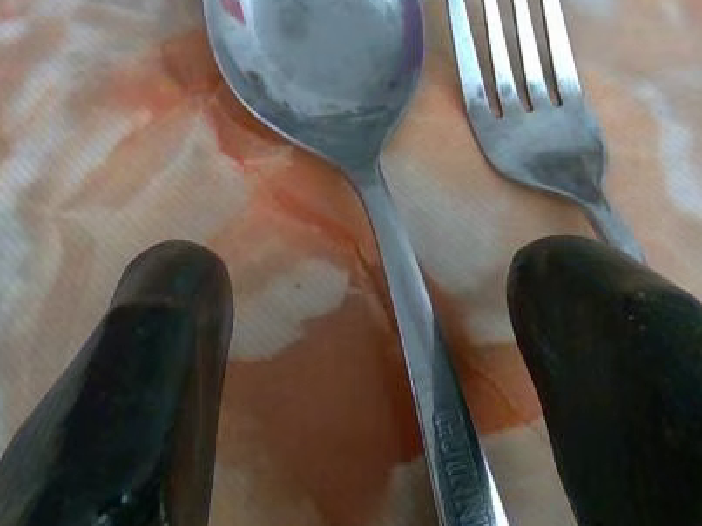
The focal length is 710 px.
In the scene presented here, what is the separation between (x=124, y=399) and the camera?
6.1 cm

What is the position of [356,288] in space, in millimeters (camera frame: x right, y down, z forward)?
(0, 4, 118)

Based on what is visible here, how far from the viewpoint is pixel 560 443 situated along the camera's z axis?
0.09 metres

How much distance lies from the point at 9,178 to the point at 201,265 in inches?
2.02

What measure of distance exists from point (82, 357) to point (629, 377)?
5.5 centimetres

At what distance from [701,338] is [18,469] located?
0.214 feet

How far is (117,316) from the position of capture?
0.07 meters

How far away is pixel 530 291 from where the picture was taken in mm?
95

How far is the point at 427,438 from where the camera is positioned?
0.10 metres

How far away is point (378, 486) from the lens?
104 millimetres

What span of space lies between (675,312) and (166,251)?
0.06 m

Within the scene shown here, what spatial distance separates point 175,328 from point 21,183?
0.06 metres

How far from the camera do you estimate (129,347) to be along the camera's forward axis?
6.6 cm

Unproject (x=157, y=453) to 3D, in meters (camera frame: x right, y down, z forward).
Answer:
(-0.017, 0.017, 0.059)

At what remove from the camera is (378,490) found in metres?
0.10

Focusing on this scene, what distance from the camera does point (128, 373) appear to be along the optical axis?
0.06m

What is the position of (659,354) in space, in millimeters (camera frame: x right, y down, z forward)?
(30, 9, 72)

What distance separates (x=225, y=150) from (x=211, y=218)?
14mm
